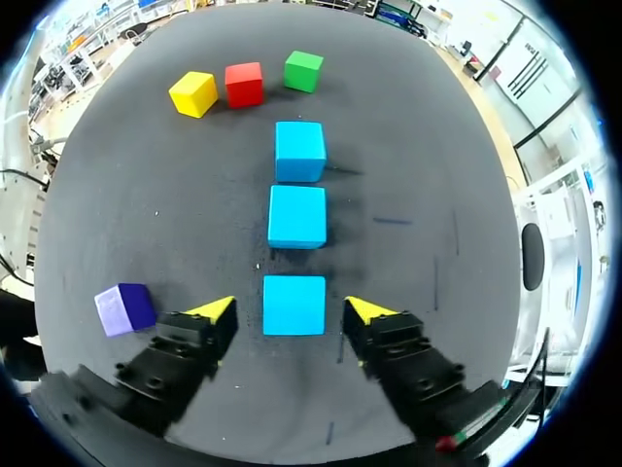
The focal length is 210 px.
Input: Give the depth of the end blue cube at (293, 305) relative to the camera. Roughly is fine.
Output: 0.09 meters
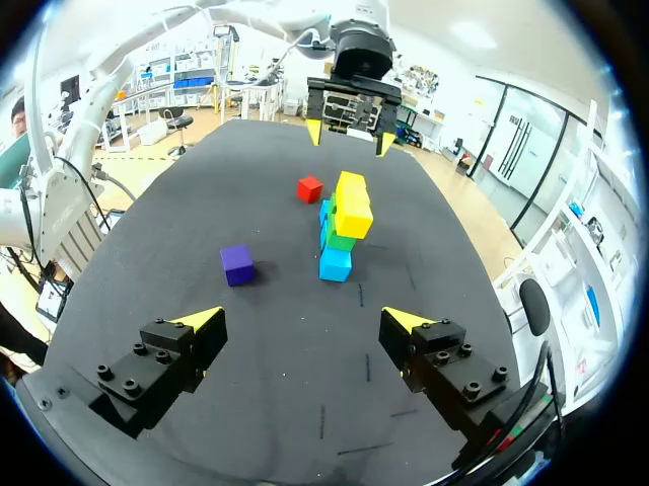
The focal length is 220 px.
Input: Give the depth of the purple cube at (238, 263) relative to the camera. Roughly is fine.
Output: 0.21 meters
